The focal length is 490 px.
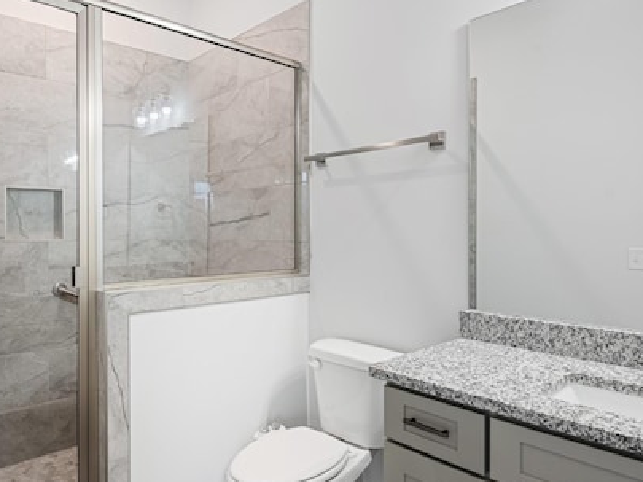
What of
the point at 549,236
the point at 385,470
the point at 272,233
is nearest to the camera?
the point at 385,470

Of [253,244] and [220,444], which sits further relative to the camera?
[253,244]

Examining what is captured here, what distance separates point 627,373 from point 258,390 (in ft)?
4.36

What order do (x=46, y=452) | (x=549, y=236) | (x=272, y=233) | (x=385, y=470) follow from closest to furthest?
(x=385, y=470)
(x=549, y=236)
(x=46, y=452)
(x=272, y=233)

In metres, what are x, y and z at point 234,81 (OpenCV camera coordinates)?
(-0.47, -0.84, 2.58)

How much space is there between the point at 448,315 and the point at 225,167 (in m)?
1.48

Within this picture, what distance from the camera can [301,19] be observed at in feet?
7.68

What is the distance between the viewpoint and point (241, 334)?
2.01 meters

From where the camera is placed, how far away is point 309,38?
2.30m

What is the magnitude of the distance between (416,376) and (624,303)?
0.65 meters

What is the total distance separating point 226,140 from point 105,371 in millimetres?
1515

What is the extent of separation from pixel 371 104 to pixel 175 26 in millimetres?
837

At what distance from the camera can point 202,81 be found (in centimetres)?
266

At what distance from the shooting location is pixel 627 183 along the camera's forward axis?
1435 millimetres

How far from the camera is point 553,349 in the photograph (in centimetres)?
154

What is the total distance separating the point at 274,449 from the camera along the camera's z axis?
5.41 feet

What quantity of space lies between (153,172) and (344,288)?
44.9 inches

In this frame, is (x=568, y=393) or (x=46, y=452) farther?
(x=46, y=452)

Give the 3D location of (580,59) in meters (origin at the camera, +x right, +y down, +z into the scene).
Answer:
(0.74, -0.53, 1.52)

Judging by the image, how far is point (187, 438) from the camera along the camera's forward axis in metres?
1.81

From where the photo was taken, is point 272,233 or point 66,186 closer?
point 66,186

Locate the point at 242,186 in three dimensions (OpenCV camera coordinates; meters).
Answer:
(-0.43, -0.29, 2.58)

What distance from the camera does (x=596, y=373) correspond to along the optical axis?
1334 mm
